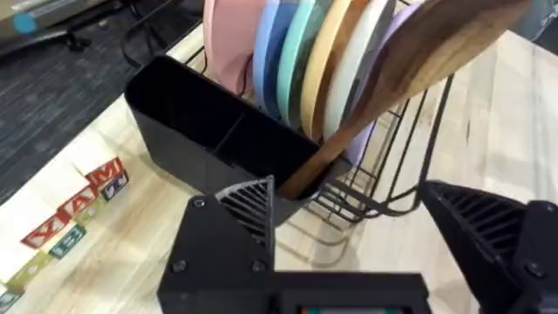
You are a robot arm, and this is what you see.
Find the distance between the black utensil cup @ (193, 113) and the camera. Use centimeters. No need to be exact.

27 centimeters

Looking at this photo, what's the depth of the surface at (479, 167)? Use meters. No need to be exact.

0.44 meters

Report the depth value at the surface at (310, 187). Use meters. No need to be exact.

0.23 meters

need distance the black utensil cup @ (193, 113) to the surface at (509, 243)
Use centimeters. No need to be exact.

23 centimeters

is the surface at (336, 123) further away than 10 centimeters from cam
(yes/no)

yes

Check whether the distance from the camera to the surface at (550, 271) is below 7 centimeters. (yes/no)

no

